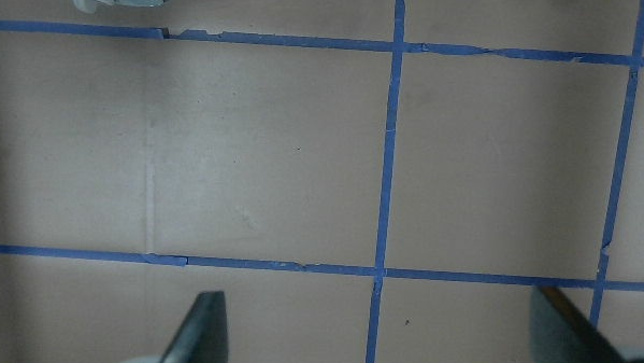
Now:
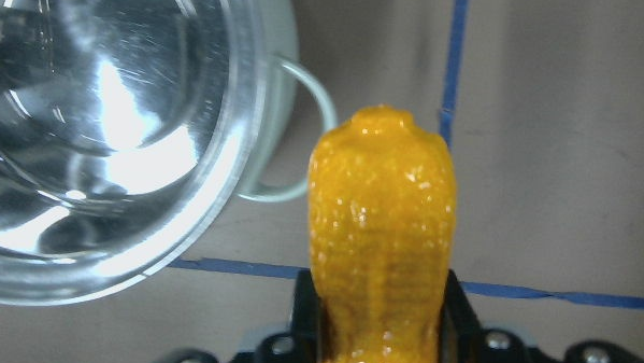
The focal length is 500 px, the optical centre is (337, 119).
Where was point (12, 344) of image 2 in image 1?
[13, 73]
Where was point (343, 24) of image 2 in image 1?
out of view
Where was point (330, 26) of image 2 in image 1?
out of view
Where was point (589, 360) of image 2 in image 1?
on the gripper
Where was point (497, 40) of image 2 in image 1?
out of view
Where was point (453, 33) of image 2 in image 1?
out of view
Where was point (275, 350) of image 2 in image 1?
on the gripper
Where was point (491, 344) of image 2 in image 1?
on the gripper
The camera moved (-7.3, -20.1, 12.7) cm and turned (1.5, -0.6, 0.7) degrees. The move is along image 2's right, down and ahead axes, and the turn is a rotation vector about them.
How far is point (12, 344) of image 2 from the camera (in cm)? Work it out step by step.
Match in image 1: (13, 73)
Lens distortion: small
Without the rotation = (13, 73) rotated by (-1.5, 0.6, -0.7) degrees = (21, 90)
Shift in y = 90 - 344 = -254 px
Pixels from centre = 90 - 119 = -29 px
Depth = (focal length · move down - pixels from centre · move ahead) / shift = (500 · (-20.1) - (-29) · 12.7) / (-254) = (-10050 - (-368.3)) / (-254) = -9681.7 / (-254) = 38.1 cm
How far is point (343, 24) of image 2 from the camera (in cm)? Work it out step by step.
Match in image 1: out of view, so can't triangulate
Depth ≈ 34.0 cm
